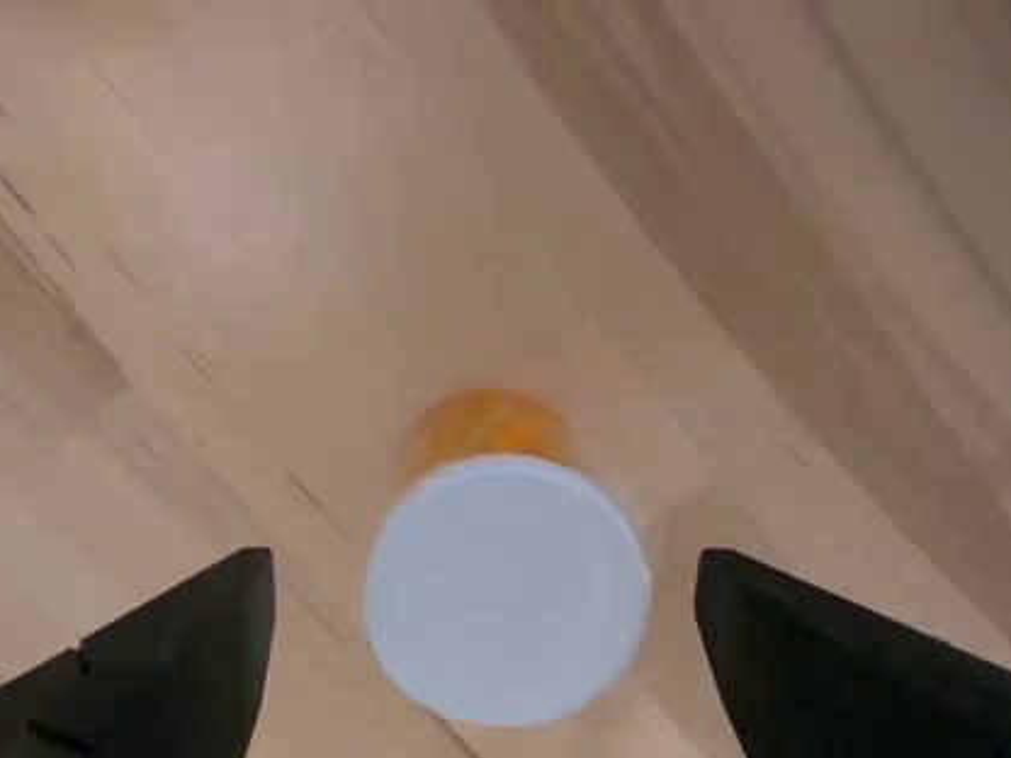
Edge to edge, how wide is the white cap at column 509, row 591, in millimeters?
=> 45 mm
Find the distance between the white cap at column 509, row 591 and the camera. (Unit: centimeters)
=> Roughly 12.3 cm.
